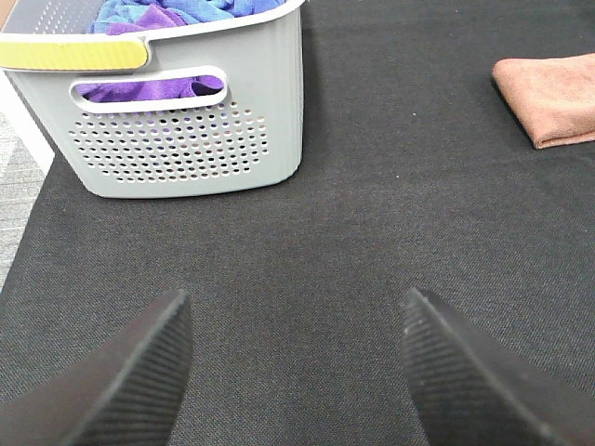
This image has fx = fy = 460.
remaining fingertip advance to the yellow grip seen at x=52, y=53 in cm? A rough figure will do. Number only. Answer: 25
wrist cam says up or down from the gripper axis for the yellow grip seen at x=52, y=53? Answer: up
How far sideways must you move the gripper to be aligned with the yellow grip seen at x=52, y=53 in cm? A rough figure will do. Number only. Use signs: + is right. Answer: -17
